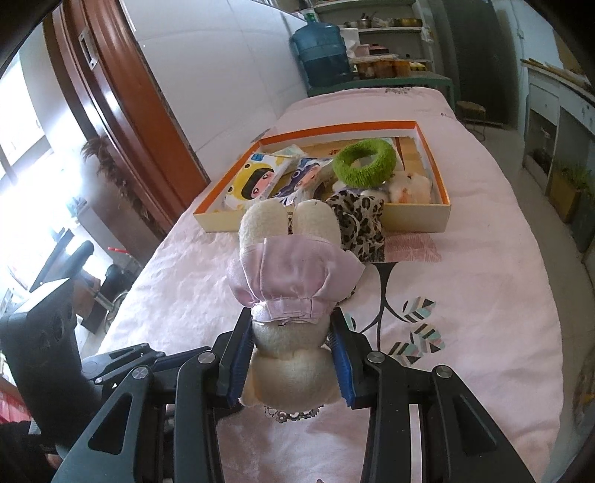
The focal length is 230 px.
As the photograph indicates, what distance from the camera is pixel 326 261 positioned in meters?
0.098

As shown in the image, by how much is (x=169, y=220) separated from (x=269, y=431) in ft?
1.489

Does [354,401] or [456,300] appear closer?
[354,401]

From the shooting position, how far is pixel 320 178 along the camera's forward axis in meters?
0.249

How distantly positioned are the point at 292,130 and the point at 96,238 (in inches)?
53.27

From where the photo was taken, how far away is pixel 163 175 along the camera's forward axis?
35.9 cm

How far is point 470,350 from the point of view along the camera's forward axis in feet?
0.373

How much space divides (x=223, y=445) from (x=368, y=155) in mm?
301

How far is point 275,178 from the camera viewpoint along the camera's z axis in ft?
0.931

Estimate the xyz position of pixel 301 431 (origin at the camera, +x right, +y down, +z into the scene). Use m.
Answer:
(0.005, 0.116, 0.118)

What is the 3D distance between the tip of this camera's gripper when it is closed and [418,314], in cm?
9.4

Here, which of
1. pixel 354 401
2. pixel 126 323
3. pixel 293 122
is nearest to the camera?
pixel 354 401

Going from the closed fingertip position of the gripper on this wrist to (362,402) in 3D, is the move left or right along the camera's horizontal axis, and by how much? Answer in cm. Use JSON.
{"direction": "right", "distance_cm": 2.2}

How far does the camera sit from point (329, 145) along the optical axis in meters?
0.366

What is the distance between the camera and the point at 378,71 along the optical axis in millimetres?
858

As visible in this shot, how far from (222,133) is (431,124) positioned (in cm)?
47.4

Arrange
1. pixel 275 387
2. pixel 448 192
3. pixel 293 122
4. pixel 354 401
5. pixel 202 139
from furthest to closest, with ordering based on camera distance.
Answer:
pixel 293 122 → pixel 202 139 → pixel 448 192 → pixel 275 387 → pixel 354 401

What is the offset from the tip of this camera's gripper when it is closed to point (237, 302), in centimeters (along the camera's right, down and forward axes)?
(-5.3, 0.9, 7.6)

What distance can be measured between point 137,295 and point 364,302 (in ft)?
0.946

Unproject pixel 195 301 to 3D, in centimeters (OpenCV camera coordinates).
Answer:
(-10.4, 5.0, 22.4)

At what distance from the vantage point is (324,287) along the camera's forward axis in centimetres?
9.7

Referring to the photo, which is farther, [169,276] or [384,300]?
[169,276]

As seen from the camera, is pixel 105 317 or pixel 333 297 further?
pixel 105 317

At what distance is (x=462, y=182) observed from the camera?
0.715 feet

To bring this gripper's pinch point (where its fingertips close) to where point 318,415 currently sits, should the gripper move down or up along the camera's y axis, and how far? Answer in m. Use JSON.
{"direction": "down", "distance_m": 0.070}

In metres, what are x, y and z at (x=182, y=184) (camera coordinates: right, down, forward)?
(-0.216, -0.136, 0.397)

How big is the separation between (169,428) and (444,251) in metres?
0.244
